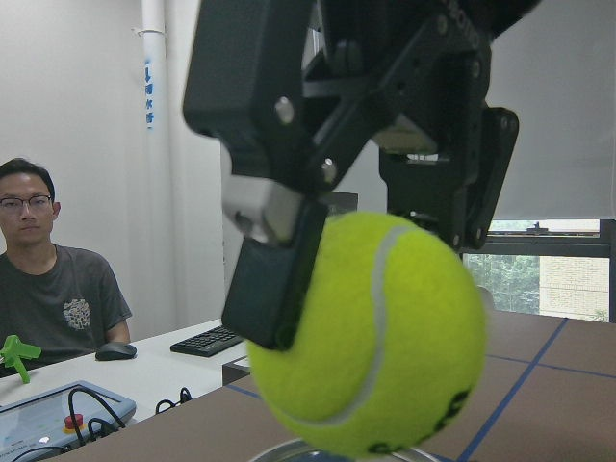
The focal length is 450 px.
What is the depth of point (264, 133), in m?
0.096
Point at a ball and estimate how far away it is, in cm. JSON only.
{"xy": [381, 366], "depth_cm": 10.8}
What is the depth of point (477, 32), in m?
0.149
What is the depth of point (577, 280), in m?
2.426
